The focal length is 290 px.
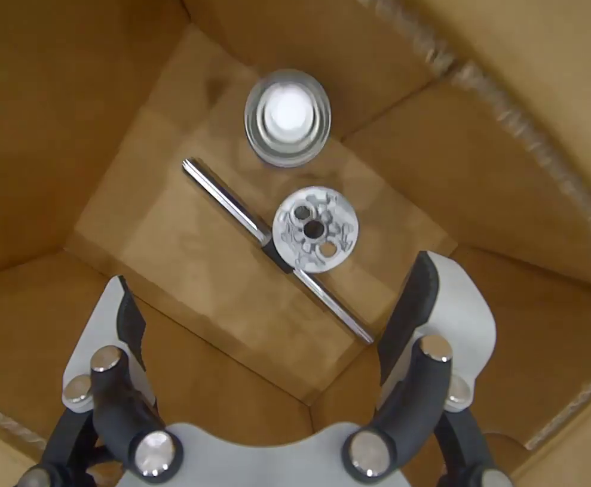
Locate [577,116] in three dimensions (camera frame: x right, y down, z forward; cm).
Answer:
(8.3, -3.7, 8.2)

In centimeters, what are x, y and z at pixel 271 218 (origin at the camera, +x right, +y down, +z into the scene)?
(-2.2, -1.9, 25.2)

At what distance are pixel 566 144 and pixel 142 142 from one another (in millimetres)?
259

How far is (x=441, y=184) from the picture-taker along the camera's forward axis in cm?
18.2

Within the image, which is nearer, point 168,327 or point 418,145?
point 418,145

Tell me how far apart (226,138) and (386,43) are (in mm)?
163

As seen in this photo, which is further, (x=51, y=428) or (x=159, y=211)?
(x=159, y=211)

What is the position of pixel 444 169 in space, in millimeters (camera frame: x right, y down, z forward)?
(81, -39, 160)

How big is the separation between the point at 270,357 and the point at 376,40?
0.868 feet

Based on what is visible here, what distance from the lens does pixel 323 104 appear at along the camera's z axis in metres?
0.141

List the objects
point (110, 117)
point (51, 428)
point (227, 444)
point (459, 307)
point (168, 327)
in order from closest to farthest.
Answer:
point (227, 444)
point (459, 307)
point (51, 428)
point (110, 117)
point (168, 327)

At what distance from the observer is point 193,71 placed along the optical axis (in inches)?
8.64

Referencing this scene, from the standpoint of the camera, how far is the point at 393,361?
87mm

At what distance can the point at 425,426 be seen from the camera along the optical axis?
6.6 cm

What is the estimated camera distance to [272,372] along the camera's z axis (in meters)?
0.284

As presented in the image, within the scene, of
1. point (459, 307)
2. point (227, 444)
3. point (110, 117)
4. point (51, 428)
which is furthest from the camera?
point (110, 117)

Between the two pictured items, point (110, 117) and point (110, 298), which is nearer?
point (110, 298)

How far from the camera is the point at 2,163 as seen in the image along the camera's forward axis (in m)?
0.132

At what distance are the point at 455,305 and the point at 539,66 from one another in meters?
0.071

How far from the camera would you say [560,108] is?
0.269 feet

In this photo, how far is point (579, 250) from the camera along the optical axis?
5.10 inches

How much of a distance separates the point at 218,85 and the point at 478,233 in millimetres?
230

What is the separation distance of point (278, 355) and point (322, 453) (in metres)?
0.235
